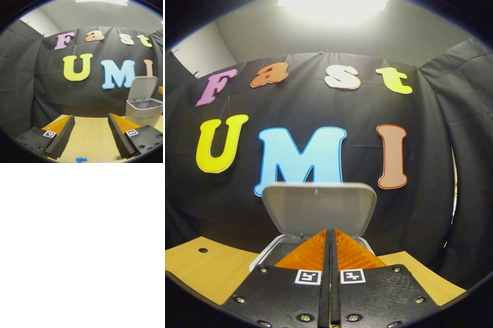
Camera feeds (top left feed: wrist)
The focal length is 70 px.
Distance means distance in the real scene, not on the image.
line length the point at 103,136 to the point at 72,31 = 60.5 inches
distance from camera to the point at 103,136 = 14.5 inches
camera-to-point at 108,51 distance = 30.2 inches
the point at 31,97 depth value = 33.2 inches
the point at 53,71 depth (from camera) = 34.3 inches
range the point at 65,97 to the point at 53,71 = 15.6 inches
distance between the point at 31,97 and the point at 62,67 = 26.4 inches
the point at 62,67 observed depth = 33.5 inches
